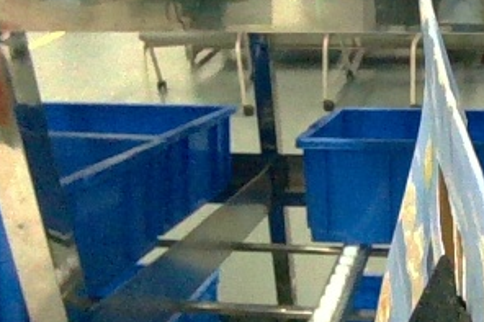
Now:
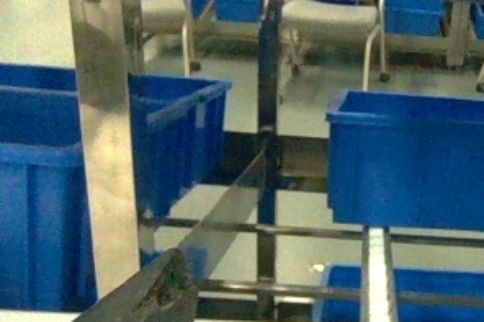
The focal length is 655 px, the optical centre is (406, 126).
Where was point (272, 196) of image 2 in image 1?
[281, 213]
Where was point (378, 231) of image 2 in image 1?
[352, 249]
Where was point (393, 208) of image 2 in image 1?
[367, 226]
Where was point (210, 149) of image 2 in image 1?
[215, 171]
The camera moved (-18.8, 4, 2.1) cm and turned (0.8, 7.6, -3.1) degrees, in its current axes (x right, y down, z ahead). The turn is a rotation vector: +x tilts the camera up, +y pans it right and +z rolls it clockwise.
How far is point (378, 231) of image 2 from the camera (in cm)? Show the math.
Match in image 1: (352, 249)
Lens distortion: small
Without the rotation = (352, 249) rotated by (-0.8, -7.6, 3.1) degrees = (256, 256)
Parallax in x = 256 − 378 = -122 px
Pixels from centre = 256 − 406 = -150 px
Depth = (focal length × move right − pixels from centre × move ahead) / parallax = (655 × (-18.8) − (-150) × 2.1) / (-122) = (-12314 − (-315)) / (-122) = -11999 / (-122) = 98.4 cm
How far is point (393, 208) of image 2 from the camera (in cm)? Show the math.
Match in image 1: (367, 226)
Lens distortion: small
Without the rotation = (367, 226) rotated by (-0.8, -7.6, 3.1) degrees = (273, 233)
Parallax in x = 273 − 393 = -120 px
Pixels from centre = 273 − 406 = -133 px
Depth = (focal length × move right − pixels from centre × move ahead) / parallax = (655 × (-18.8) − (-133) × 2.1) / (-120) = (-12314 − (-279.3)) / (-120) = -12034.7 / (-120) = 100.3 cm
